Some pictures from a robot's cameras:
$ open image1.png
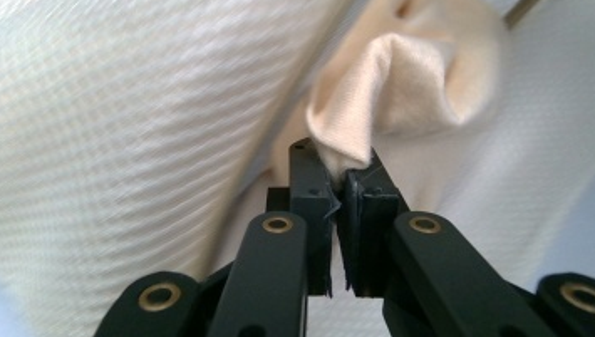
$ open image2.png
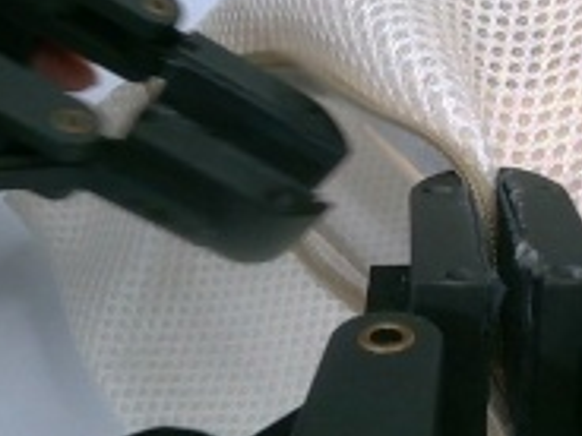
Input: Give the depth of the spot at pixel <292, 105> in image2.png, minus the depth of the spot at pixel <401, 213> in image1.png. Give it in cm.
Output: 5.7 centimetres.
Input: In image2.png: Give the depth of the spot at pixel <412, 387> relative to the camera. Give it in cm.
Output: 6.4 centimetres.
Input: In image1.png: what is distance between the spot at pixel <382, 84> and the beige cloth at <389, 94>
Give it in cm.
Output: 0.7 centimetres.
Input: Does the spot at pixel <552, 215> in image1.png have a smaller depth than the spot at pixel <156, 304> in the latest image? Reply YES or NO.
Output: YES.
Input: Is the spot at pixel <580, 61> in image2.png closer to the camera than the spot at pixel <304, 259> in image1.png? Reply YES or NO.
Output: NO.
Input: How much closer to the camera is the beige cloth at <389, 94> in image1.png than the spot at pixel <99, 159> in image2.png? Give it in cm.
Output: 2.2 centimetres.
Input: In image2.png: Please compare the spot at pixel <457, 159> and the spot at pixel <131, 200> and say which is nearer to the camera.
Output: The spot at pixel <457, 159>.
